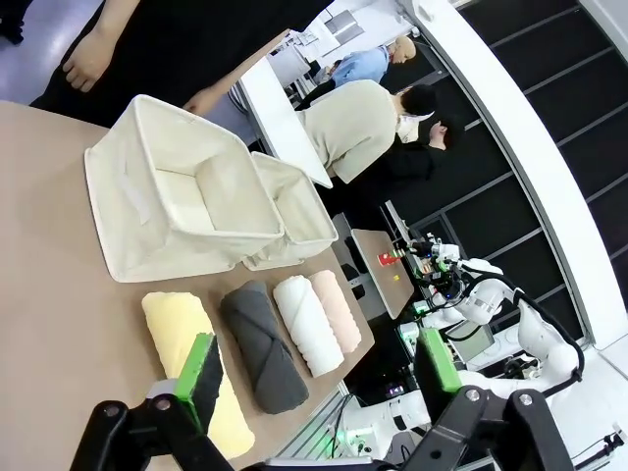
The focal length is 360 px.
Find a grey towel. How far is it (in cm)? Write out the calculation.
Position in the image: (263, 343)
Endpoints: (238, 289), (287, 410)
Size in pixels = sqrt((287 - 238)^2 + (410 - 289)^2) = 131 px
True size ≈ 20.3 cm
Depth = focal length * true size / size in pixels = 360 * 20.3 / 131 = 55.8 cm
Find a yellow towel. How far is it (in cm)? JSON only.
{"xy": [178, 325], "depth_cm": 39.8}
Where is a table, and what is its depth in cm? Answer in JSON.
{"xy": [59, 325], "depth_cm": 30.7}
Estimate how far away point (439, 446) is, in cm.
7.5
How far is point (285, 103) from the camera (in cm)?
171.3
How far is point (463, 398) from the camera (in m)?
0.09
